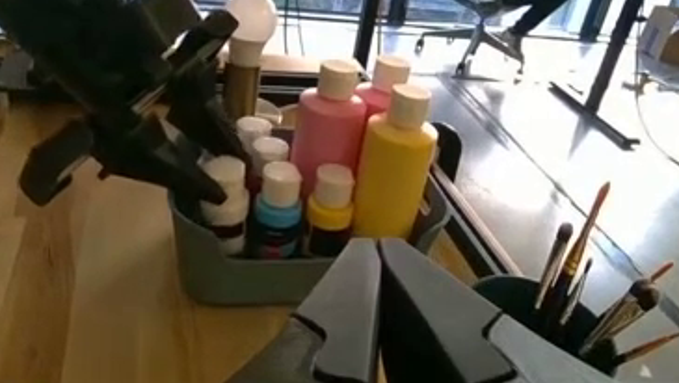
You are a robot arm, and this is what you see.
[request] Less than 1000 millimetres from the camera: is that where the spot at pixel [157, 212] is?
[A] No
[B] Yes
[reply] B
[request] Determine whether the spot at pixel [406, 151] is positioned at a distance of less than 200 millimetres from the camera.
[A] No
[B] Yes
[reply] A
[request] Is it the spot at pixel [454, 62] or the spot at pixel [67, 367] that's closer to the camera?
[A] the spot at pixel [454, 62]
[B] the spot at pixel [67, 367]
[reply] B
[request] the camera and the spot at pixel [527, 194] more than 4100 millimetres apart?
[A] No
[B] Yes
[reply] A
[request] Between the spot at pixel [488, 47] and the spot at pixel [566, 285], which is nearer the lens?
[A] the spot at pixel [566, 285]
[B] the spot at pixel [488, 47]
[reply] A
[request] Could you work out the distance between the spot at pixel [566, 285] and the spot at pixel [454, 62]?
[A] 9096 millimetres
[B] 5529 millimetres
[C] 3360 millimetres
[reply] C
